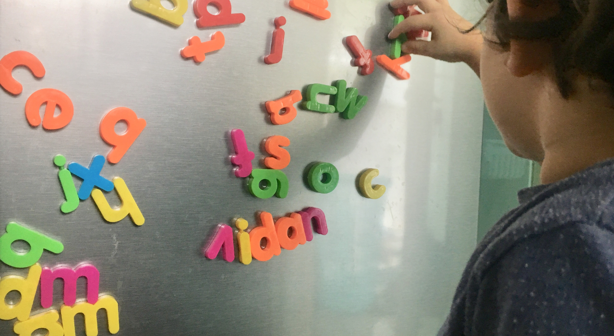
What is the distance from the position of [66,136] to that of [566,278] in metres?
0.44

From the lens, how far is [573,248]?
248 millimetres

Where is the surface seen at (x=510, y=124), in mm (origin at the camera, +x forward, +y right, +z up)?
(369, 195, 42)

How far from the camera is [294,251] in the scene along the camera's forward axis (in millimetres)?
510

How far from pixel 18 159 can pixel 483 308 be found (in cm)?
43

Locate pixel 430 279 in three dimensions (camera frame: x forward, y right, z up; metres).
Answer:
(0.64, 0.21, -0.18)

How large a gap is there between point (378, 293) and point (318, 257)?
128mm

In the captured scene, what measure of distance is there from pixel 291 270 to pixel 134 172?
23 cm

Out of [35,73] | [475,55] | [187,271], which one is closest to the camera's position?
[35,73]

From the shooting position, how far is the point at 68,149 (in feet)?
1.25

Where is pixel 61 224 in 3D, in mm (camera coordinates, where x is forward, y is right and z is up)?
(382, -244, -56)

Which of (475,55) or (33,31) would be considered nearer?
(33,31)

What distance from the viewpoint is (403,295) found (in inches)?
24.0

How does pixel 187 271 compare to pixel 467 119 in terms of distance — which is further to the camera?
pixel 467 119

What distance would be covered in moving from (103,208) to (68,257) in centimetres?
6

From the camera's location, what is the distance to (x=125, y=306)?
0.42m

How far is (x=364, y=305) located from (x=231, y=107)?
0.35 metres

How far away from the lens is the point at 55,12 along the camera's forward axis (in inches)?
14.5

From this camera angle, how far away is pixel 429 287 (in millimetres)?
637

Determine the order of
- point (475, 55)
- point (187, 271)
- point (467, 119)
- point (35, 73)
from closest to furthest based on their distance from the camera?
1. point (35, 73)
2. point (187, 271)
3. point (475, 55)
4. point (467, 119)

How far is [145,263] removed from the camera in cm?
42

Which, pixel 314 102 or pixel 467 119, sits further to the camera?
pixel 467 119

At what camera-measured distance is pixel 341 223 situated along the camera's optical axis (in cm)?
54
